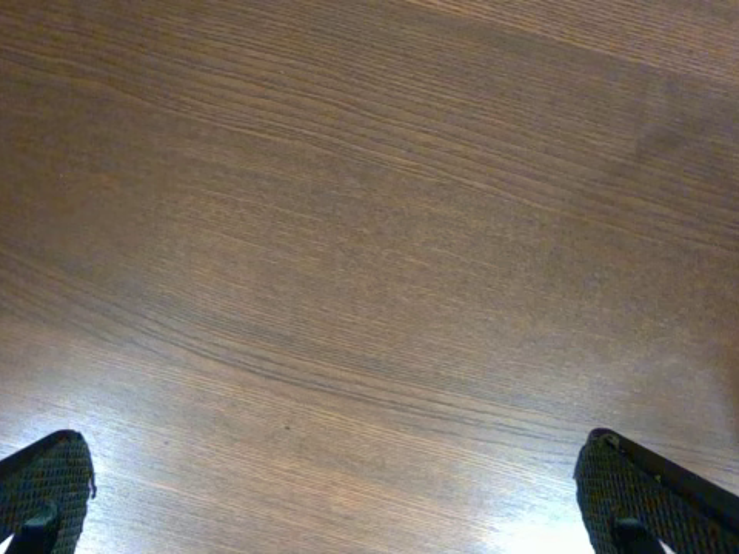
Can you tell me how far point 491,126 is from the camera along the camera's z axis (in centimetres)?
33.3

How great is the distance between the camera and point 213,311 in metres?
0.350

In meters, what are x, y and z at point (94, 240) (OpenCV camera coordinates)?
(-0.196, -0.026, 0.344)

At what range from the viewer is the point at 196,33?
32.5 cm

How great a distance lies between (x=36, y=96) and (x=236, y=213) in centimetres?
16.1

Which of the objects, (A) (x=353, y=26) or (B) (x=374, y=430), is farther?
(B) (x=374, y=430)

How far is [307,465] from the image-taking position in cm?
36.5

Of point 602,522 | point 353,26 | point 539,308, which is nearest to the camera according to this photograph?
point 602,522

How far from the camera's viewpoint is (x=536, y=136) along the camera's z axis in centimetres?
33.4

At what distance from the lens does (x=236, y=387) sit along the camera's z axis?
1.172 ft

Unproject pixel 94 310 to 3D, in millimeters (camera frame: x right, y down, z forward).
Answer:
(-199, 24, 350)

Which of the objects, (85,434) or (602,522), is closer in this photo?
(602,522)

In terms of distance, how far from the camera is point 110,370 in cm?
35.6

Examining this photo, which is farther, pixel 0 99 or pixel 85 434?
pixel 85 434

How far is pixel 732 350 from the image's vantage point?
352 mm

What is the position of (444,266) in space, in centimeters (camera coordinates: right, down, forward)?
(5.0, -0.7, 34.5)

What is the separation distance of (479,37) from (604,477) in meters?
0.304

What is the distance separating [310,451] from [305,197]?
184 mm

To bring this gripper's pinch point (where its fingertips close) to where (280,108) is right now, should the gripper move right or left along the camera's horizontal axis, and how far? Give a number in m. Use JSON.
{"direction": "left", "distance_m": 0.053}

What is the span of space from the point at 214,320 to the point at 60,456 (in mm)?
274

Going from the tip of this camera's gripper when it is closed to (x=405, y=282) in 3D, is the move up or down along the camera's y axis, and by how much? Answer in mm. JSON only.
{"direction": "up", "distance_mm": 30}

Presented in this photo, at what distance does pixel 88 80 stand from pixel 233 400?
245 millimetres

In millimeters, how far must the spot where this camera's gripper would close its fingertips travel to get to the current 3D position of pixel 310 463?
291

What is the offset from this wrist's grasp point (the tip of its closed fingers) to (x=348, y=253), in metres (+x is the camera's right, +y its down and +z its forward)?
(-0.008, -0.050, 0.249)

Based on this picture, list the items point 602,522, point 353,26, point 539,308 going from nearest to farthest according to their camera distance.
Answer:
point 602,522, point 353,26, point 539,308

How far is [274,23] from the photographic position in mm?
324

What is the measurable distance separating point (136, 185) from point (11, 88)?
0.109 m
